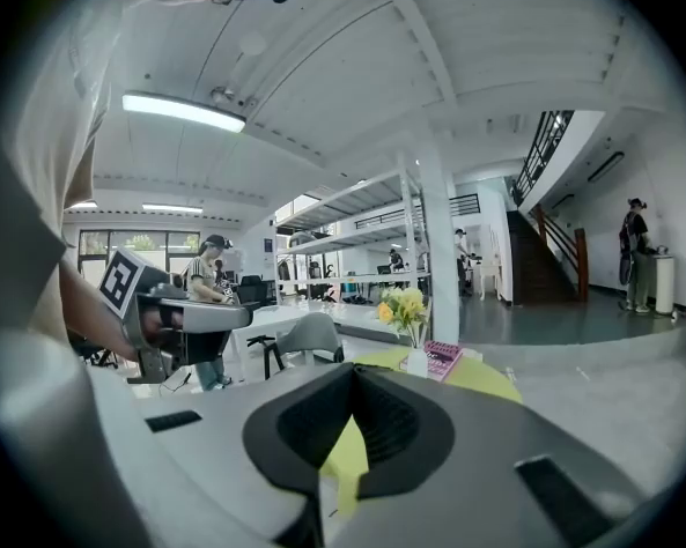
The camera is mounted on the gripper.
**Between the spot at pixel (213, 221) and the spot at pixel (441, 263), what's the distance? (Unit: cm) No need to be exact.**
Around 593 centimeters.

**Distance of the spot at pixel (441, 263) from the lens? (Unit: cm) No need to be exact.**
Around 147 centimeters.

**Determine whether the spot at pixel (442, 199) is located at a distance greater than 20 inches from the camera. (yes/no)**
Yes.

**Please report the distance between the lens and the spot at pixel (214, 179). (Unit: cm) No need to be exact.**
Around 259 centimeters.

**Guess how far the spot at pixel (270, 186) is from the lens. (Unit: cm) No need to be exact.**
Around 323 centimeters.

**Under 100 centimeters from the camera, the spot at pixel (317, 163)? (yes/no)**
No.

